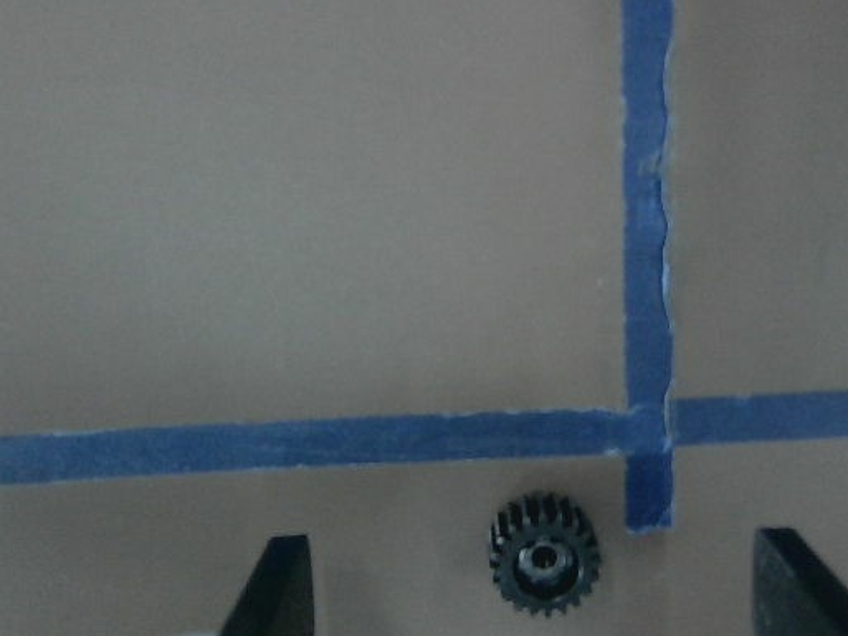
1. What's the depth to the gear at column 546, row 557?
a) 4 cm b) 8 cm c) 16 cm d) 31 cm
c)
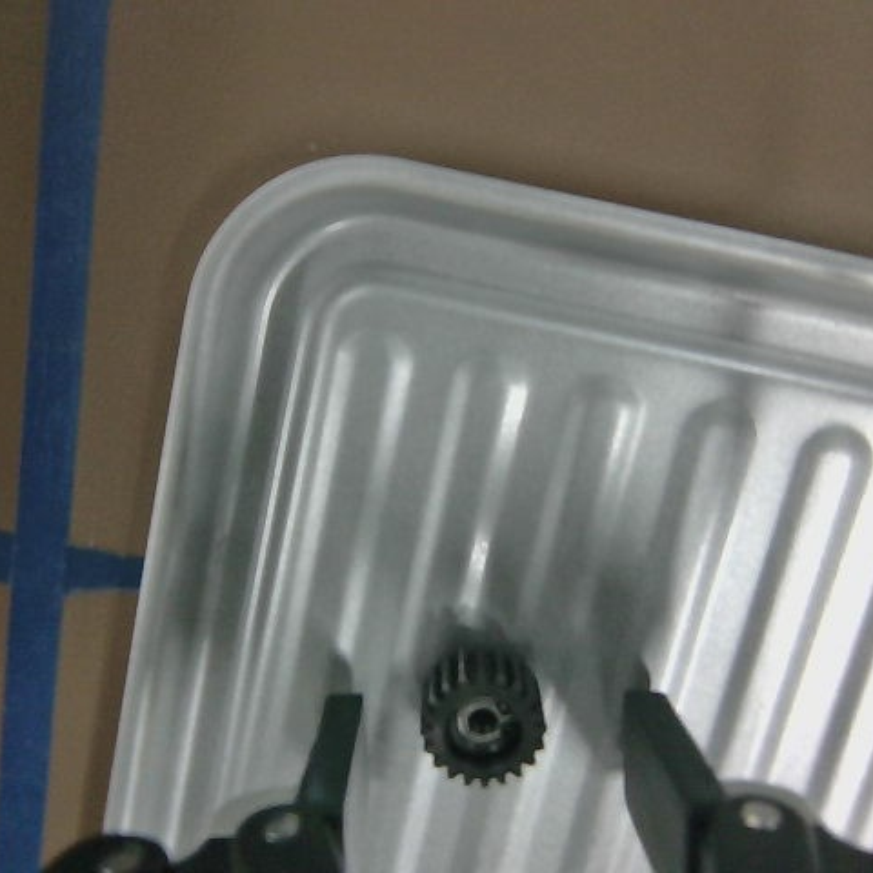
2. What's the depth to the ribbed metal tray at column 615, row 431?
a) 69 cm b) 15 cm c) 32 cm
b)
